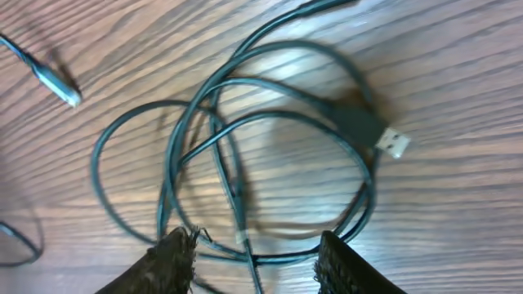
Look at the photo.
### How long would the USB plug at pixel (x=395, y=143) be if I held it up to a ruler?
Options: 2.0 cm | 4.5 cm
4.5 cm

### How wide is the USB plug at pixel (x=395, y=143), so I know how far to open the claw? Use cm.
1.6 cm.

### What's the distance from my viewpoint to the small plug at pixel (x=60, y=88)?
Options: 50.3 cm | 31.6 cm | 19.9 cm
19.9 cm

